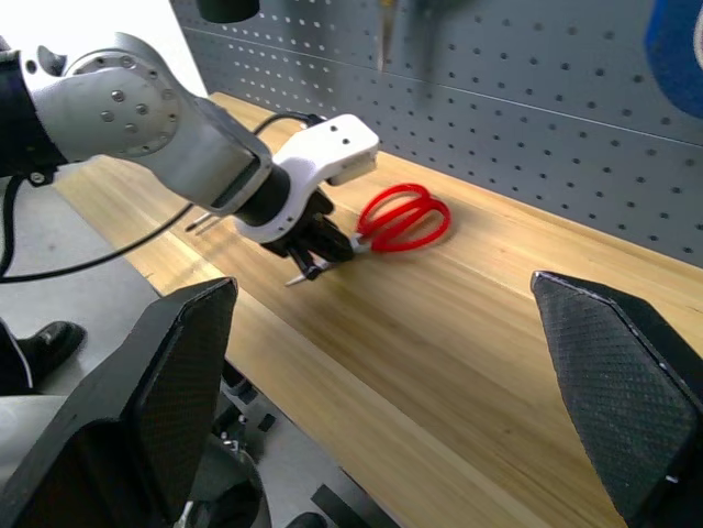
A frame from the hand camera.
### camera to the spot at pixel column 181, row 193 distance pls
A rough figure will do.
Estimated at 11 inches.

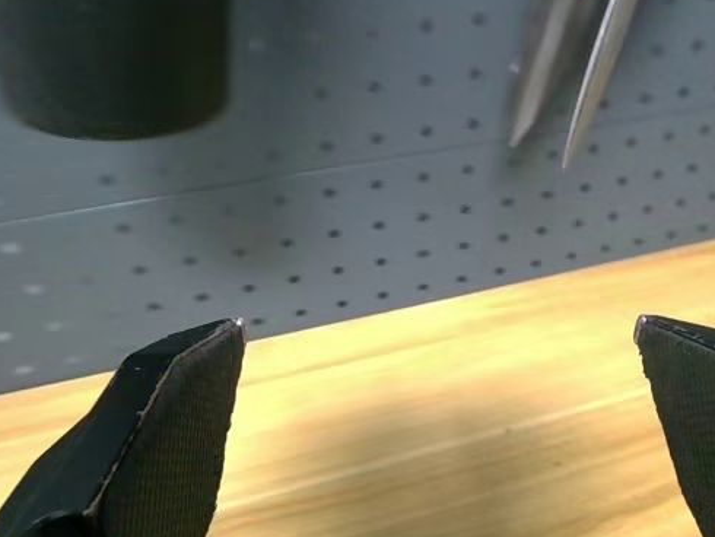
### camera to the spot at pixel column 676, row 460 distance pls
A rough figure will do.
Estimated at 4 inches.

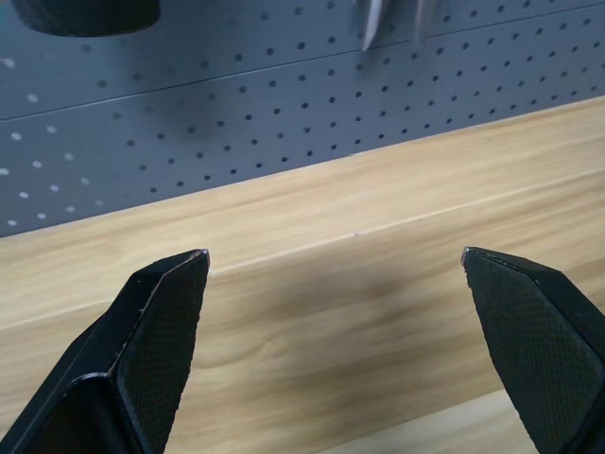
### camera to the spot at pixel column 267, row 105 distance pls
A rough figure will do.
Estimated at 12 inches.

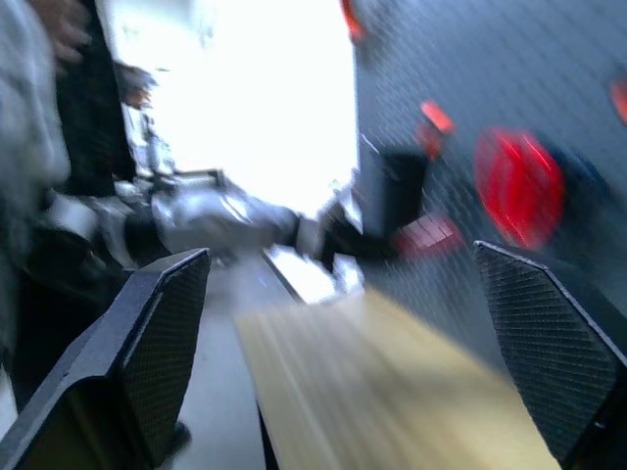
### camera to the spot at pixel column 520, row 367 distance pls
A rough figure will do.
Estimated at 3 inches.

